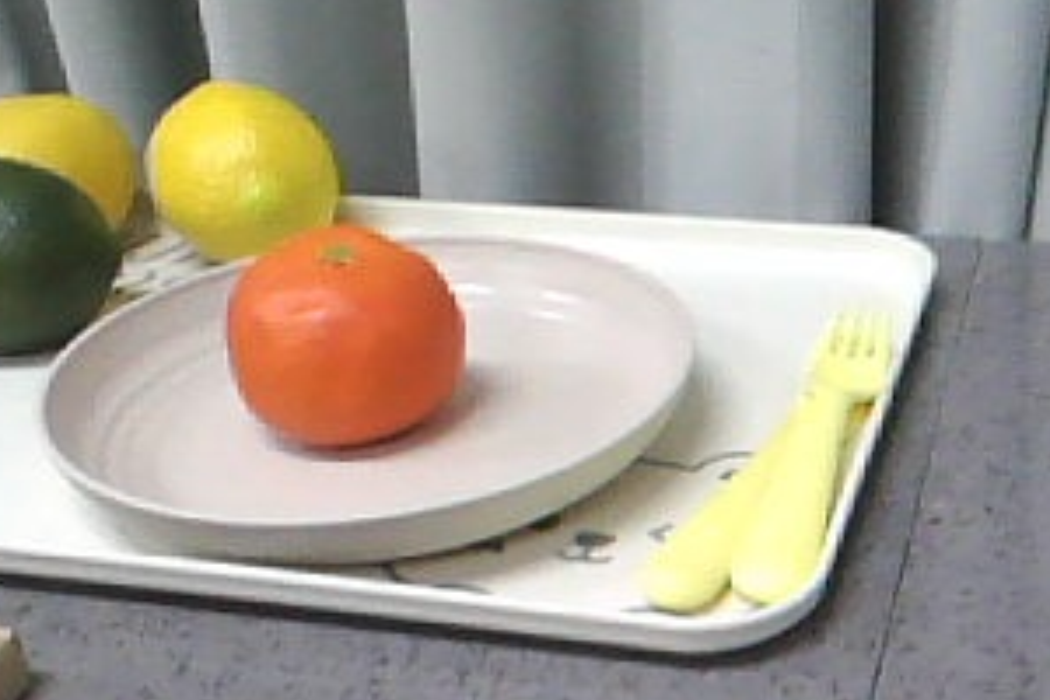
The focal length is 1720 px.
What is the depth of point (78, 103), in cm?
66.6
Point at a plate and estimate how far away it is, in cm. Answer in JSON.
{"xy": [579, 341], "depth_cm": 59.6}
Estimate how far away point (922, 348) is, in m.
0.588
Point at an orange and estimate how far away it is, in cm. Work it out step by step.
Location: (344, 330)
Edges: (229, 336), (463, 336)
Size in pixels = 463 - 229 = 234 px
Physical size ≈ 6.9 cm
Depth = focal length · physical size / size in pixels = 1720 · 6.9 / 234 = 50.7 cm
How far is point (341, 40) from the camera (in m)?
0.725
